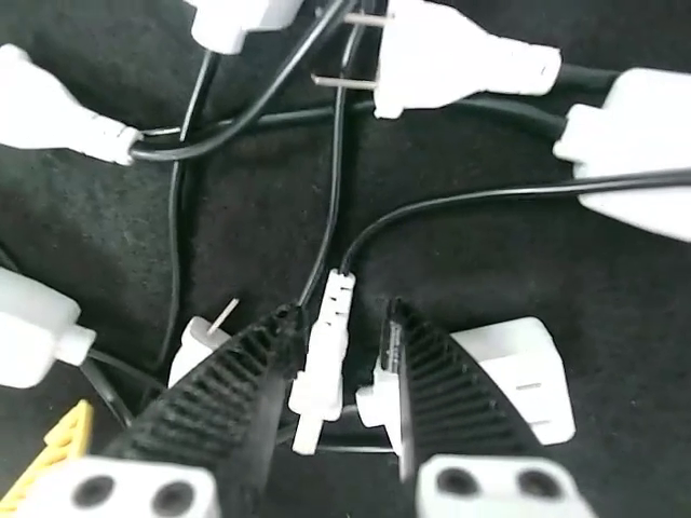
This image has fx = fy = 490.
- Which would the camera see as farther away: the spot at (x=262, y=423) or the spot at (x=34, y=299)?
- Comparing how far the spot at (x=262, y=423) and the spot at (x=34, y=299) are from the camera, the farther is the spot at (x=34, y=299).
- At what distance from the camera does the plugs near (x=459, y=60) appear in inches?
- The distance from the camera to the plugs near (x=459, y=60) comes out to 4.0 inches.
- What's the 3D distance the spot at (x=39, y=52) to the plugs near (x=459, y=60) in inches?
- Measured in 3D, the distance from the spot at (x=39, y=52) to the plugs near (x=459, y=60) is 4.1 inches.
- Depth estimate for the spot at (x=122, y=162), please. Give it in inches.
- As far as I can tell, the spot at (x=122, y=162) is 4.7 inches from the camera.
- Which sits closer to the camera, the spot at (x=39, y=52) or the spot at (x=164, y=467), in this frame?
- Between the spot at (x=39, y=52) and the spot at (x=164, y=467), the one closer to the camera is the spot at (x=164, y=467).
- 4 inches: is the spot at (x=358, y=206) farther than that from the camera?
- Yep
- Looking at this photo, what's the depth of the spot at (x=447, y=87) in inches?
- The z-distance from the camera to the spot at (x=447, y=87) is 4.1 inches.
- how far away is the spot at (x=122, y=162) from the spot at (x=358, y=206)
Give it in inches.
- Measured in 3D, the distance from the spot at (x=358, y=206) to the spot at (x=122, y=162) is 2.3 inches.
